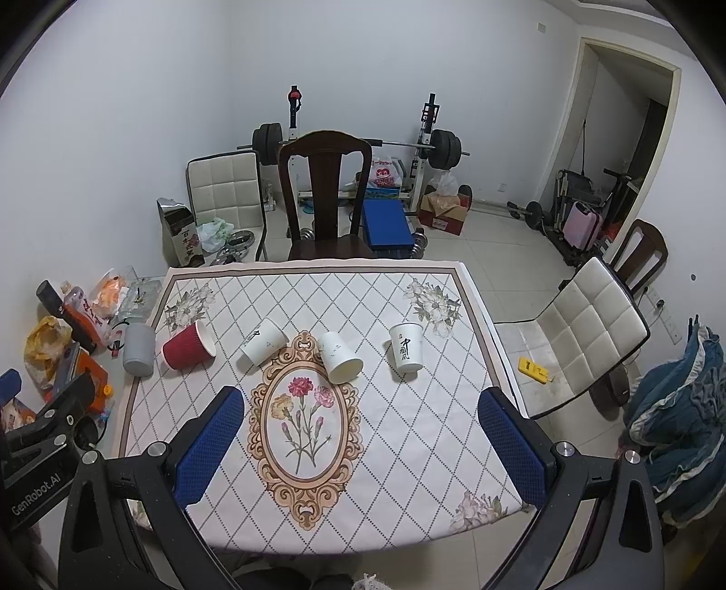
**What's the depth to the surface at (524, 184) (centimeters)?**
240.5

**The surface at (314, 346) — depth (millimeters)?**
598

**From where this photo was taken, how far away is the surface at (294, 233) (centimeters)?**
132.9

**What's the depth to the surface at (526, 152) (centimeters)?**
211.1

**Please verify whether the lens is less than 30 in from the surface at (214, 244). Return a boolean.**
False

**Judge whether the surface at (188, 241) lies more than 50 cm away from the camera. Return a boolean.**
True

